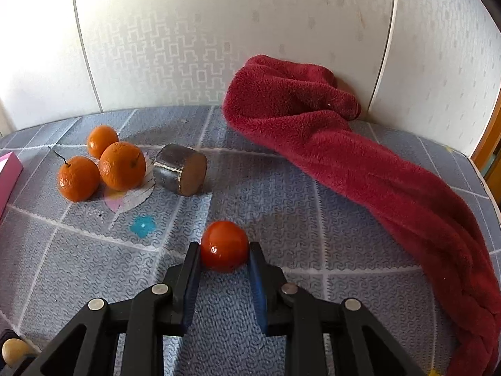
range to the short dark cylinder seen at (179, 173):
136 mm.
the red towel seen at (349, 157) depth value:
128 mm.
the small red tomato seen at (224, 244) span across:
26 mm.
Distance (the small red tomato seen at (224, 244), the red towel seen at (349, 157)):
102 mm.
